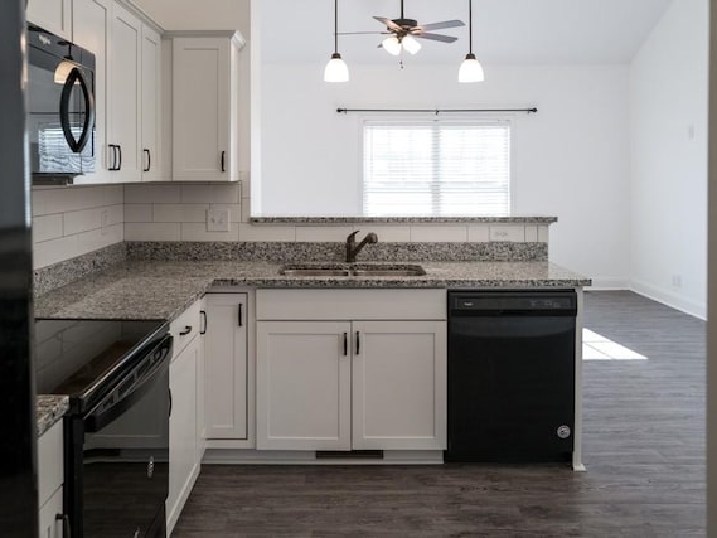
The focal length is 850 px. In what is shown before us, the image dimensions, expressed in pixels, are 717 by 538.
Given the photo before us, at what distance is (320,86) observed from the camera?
9.35 meters

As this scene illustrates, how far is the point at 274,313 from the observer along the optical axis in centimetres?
360

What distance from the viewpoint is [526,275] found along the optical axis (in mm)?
3655

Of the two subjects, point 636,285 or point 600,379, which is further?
point 636,285

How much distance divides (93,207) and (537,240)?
2.11 meters

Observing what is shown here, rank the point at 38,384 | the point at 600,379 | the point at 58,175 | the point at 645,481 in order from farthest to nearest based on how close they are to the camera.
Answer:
the point at 600,379, the point at 645,481, the point at 58,175, the point at 38,384

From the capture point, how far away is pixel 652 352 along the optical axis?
6.18m

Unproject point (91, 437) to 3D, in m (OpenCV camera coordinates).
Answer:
(-0.55, 0.35, 1.76)

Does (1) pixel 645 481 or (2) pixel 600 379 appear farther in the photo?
(2) pixel 600 379

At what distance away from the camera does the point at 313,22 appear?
8612 millimetres

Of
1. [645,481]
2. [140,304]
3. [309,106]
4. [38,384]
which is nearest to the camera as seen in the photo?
[38,384]

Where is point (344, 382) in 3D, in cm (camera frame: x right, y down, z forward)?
(-6, 48, 363)

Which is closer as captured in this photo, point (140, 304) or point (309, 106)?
point (140, 304)

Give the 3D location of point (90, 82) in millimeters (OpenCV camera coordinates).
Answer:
(-832, -578, 2631)

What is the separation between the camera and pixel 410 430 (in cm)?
366

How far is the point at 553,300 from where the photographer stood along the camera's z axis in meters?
3.55

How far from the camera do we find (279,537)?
299 cm

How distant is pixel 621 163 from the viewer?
31.2ft

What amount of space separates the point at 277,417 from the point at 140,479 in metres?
1.55

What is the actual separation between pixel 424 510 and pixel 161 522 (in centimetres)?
113

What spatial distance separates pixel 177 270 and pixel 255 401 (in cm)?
71

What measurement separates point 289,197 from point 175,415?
22.2ft

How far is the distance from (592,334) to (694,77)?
271 cm
